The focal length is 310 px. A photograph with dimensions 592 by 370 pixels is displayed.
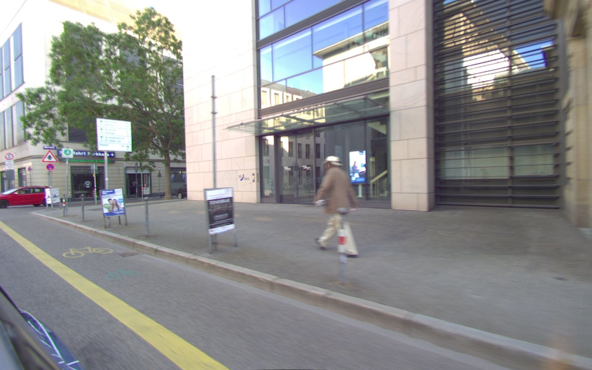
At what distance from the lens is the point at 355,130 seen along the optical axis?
31.7 m

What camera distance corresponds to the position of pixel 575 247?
16.4ft

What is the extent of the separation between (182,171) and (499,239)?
37.9 metres

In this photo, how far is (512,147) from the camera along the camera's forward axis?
9262mm

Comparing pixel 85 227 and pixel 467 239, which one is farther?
pixel 85 227

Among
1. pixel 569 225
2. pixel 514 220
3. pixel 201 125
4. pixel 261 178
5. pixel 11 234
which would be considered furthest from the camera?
pixel 201 125

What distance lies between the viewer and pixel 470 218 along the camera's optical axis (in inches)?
337

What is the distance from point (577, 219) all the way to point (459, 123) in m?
4.19

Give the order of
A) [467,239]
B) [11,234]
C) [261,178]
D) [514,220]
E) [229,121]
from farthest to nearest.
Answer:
1. [229,121]
2. [261,178]
3. [11,234]
4. [514,220]
5. [467,239]

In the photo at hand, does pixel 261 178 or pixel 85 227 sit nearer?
pixel 85 227

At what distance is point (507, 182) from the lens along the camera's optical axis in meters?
9.43

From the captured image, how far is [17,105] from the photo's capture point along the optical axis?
30675 mm

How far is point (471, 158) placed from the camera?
10.4m

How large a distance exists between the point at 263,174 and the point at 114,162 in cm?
2413

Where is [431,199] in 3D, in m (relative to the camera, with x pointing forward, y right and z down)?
(10.01, 4.55, 0.49)

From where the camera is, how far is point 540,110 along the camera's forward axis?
29.0 feet

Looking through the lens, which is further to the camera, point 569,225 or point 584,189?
point 569,225

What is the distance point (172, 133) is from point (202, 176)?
26.0 feet

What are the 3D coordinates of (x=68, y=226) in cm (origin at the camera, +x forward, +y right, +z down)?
(1192, -865, 158)

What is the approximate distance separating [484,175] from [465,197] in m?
0.93

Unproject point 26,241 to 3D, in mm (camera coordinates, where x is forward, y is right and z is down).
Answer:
(9181, -7902, 1666)

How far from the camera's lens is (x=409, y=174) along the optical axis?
34.1 feet

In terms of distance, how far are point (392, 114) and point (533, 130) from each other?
4.04 m
